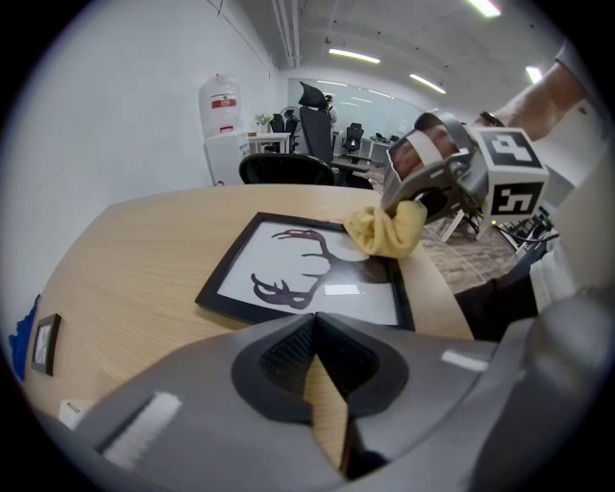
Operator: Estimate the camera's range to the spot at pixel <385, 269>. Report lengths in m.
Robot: 0.159 metres.
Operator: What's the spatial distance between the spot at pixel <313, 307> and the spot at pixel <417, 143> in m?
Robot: 0.204 metres.
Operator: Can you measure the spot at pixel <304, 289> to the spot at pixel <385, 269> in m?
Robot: 0.099 metres.
